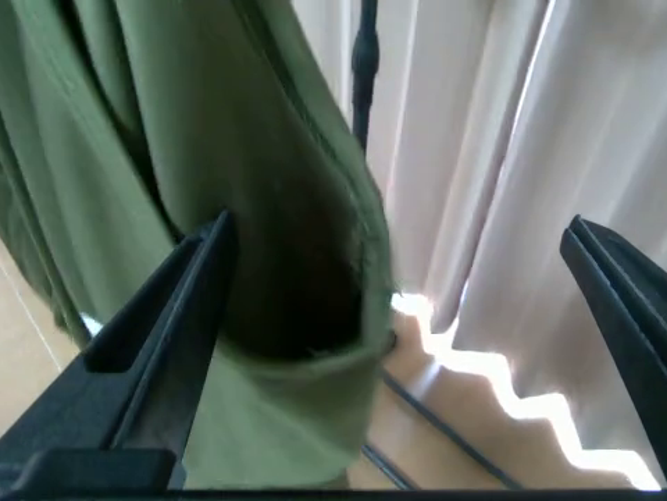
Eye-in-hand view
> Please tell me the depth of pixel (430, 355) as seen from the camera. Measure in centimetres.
109.2 centimetres.
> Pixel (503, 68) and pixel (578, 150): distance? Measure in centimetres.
15.2 centimetres.
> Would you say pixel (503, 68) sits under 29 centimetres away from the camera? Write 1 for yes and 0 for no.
0
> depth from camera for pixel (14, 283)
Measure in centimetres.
138.7 centimetres.
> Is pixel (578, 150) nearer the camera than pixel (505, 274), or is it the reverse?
Pixel (578, 150).
